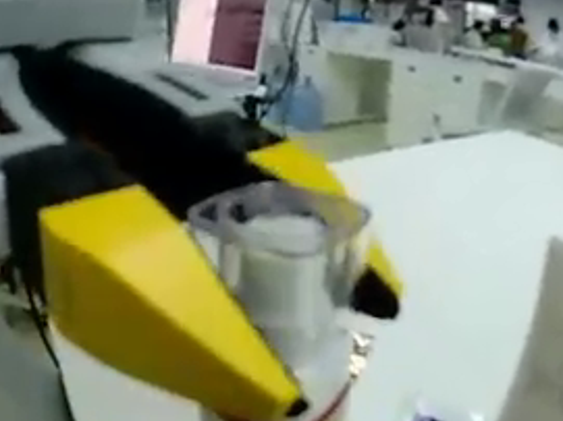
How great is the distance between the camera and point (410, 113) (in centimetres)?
295.5

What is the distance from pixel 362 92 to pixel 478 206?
3542 millimetres

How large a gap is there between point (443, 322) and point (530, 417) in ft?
0.82

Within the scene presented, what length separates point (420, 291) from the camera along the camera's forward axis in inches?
16.23

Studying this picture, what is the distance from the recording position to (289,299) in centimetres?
6.7

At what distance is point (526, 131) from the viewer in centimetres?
190.1

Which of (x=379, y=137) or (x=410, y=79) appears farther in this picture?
(x=379, y=137)

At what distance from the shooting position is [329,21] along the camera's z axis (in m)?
3.65

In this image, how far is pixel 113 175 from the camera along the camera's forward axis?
7.7 cm

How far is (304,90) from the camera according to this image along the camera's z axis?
3688 millimetres

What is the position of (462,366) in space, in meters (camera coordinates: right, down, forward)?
(0.147, 0.124, 0.314)

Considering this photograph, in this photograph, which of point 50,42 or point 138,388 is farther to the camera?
point 138,388

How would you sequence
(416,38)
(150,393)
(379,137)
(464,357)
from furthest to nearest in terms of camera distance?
(416,38) → (379,137) → (464,357) → (150,393)

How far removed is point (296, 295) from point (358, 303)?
0.087 feet

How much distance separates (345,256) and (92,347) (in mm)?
46

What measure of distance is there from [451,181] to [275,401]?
2.321 ft

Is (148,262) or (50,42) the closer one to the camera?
(148,262)

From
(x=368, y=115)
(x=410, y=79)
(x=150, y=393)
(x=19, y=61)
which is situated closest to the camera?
(x=19, y=61)

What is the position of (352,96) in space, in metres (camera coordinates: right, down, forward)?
(0.649, -1.061, 3.901)

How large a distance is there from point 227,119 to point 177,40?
2.769ft

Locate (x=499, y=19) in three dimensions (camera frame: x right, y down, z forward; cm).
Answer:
(275.4, -247.7, 467.0)

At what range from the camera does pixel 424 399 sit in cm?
28.4

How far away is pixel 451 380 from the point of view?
0.983 feet
